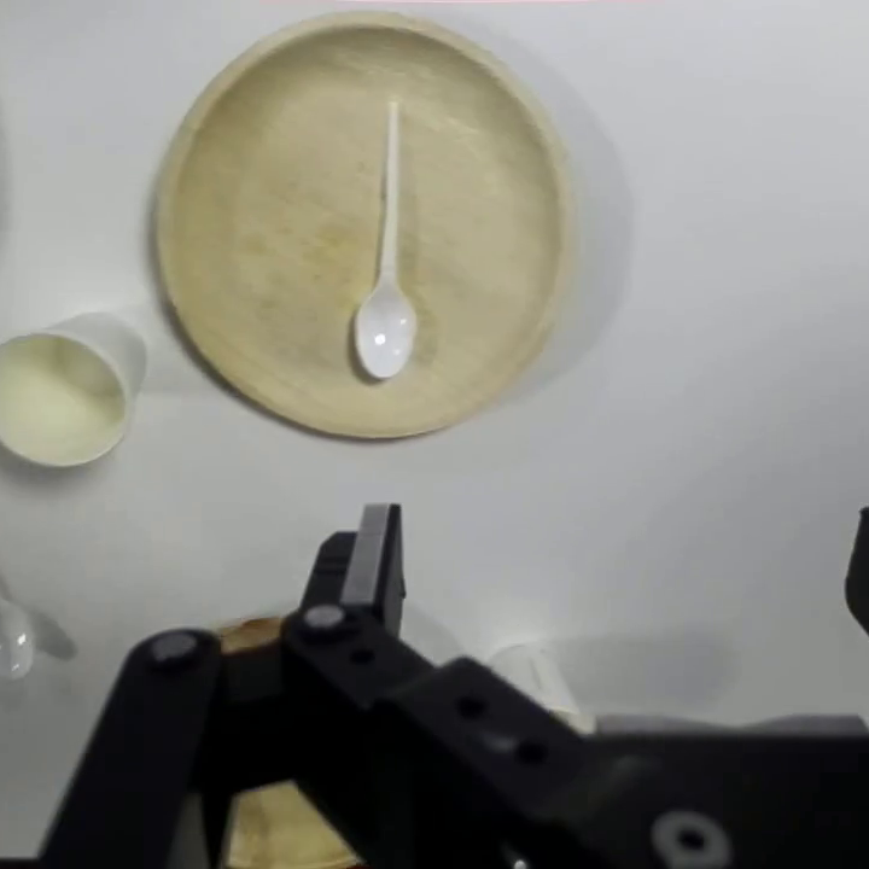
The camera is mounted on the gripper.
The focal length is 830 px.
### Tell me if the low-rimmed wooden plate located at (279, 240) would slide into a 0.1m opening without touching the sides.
no

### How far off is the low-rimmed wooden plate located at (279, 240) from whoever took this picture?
~0.504m

